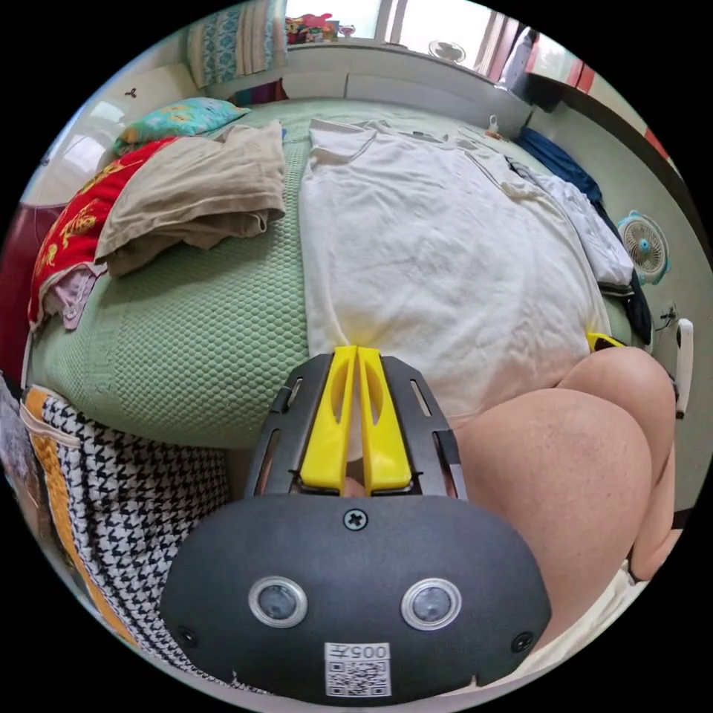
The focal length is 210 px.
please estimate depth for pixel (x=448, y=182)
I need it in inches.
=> 10.5 in.
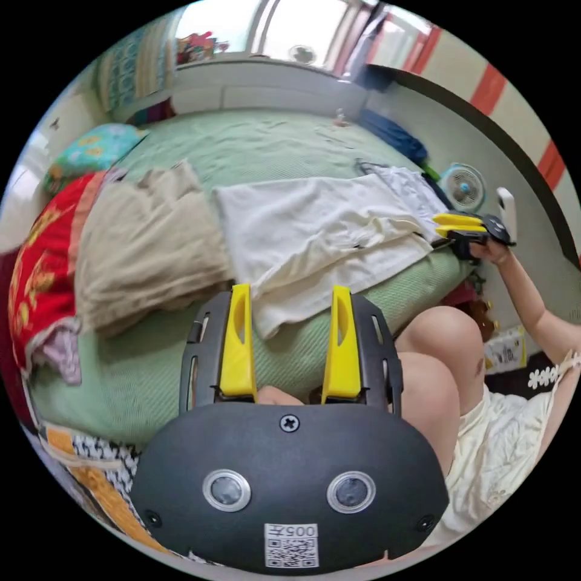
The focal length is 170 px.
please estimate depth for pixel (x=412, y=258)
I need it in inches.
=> 16.5 in.
